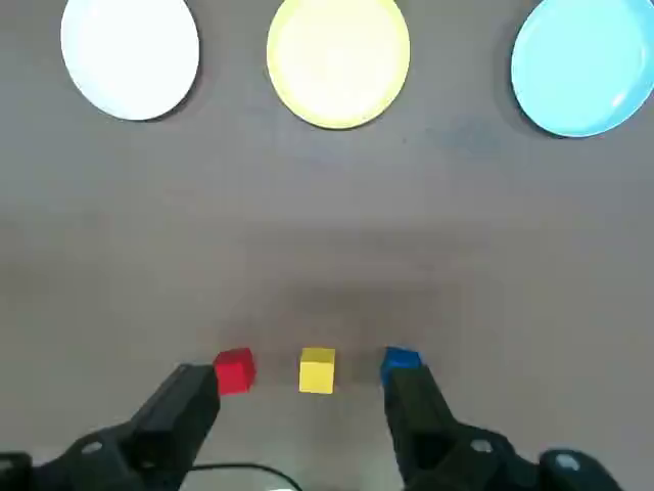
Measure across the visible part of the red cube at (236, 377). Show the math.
Physical size: about 6.7 cm
Endpoints: (231, 349), (239, 393)
Size in the image = sqrt((239 - 231)^2 + (393 - 349)^2) = 45 px
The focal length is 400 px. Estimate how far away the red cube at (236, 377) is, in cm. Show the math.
Distance from the camera = focal length * physical size / size in the image = 400 * 6.7 / 45 = 59.6 cm
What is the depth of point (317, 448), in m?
0.66
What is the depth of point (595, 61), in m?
0.51
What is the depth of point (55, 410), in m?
0.66
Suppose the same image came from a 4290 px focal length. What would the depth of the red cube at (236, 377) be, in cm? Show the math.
Distance from the camera = focal length * physical size / size in the image = 4290 * 6.7 / 45 = 638.7 cm
